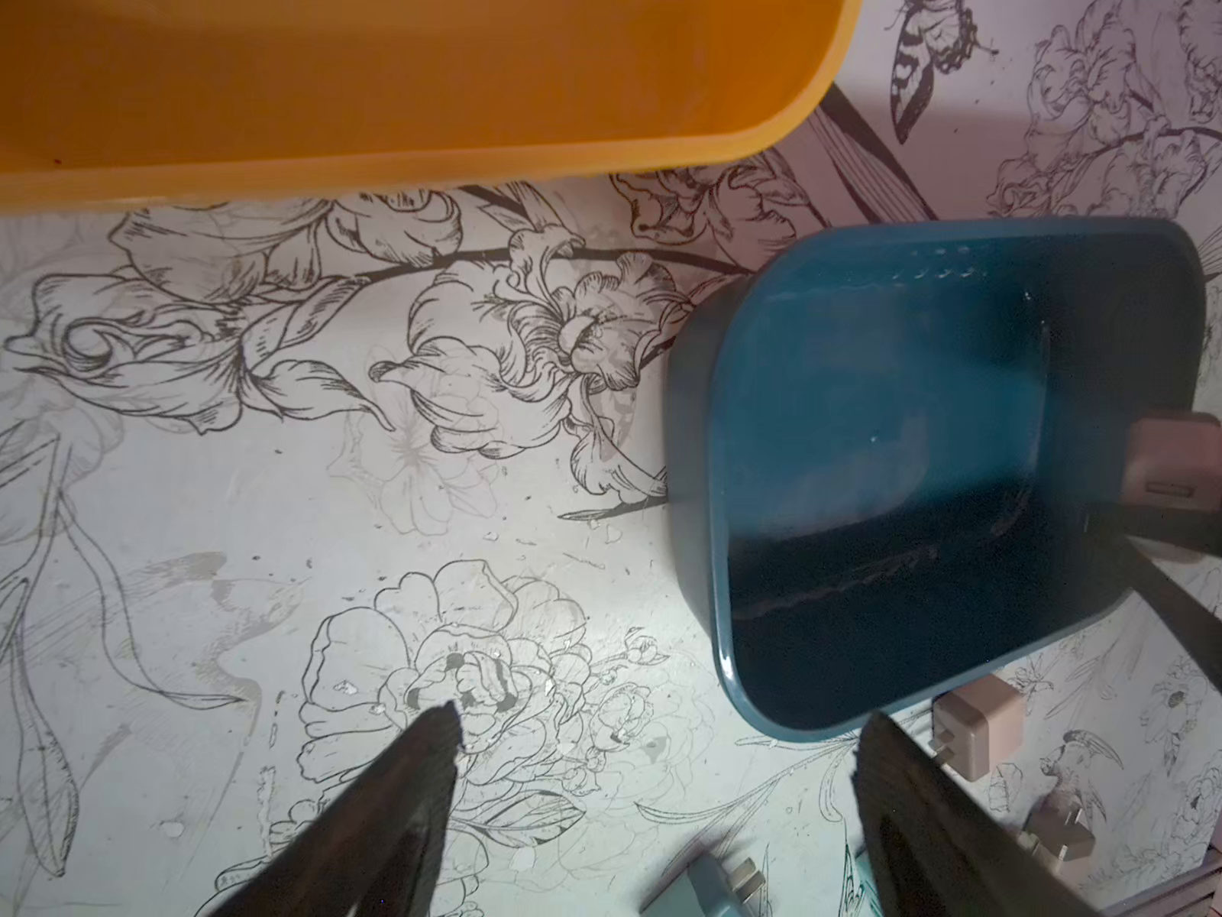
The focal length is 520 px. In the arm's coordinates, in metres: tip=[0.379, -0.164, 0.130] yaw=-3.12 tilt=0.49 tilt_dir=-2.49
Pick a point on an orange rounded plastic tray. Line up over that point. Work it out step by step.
Orange rounded plastic tray: at (428, 118)
Going straight down, the gripper lands at: (543, 533)
Gap right in the picture ≈ -0.030 m
Gap up in the picture ≈ 0.133 m
Picture right, in the arm's axes = (cos(yaw), sin(yaw)) = (cos(-3.12), sin(-3.12)) = (-1.000, -0.022)
Picture up, in the arm's axes = (-sin(yaw), cos(yaw)) = (0.022, -1.000)
Move = gap right × picture right + gap up × picture up = -0.030 × (-1.000, -0.022) + 0.133 × (0.022, -1.000) = (0.033, -0.132) m
Goal = tip + move = (0.379, -0.164) + (0.033, -0.132) = (0.412, -0.296) m
Distance to move = √(0.033² + (-0.132)²) = 0.136 m
Lined up before the move (within 0.02 m)? 0.136 ≥ 0.02, so no
